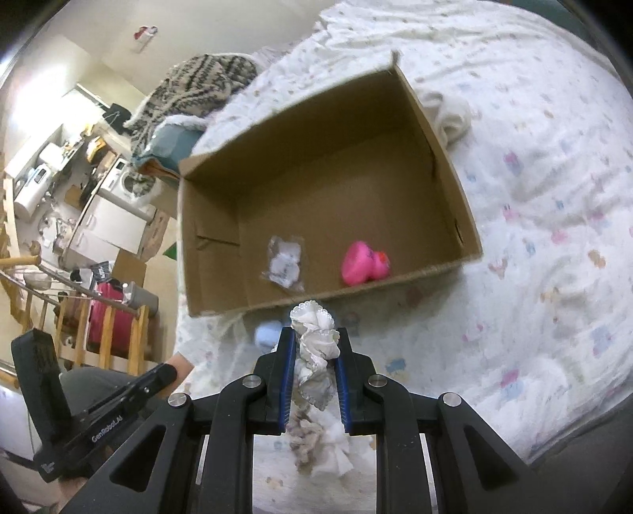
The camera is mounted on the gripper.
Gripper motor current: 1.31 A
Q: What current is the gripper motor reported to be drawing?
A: 1.31 A
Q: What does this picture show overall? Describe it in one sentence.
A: A black gripper holds a crumpled white item in front of an open cardboard box on a bed-like surface with a printed sheet, with a cluttered room and wooden railing in the background.
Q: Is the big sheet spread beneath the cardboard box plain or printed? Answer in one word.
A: Printed
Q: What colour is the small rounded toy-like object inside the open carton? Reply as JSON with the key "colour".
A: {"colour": "pink"}
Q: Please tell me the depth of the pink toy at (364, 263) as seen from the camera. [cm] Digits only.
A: 22.6
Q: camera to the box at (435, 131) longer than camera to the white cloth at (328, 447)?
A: no
